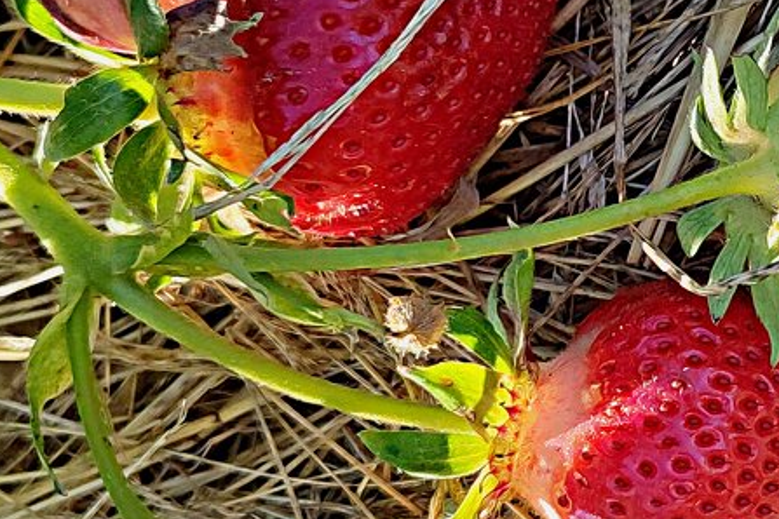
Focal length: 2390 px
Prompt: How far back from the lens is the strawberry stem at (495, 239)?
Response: ~204 mm

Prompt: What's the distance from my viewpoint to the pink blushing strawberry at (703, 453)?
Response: ~223 mm

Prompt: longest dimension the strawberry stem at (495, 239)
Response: ~52 mm

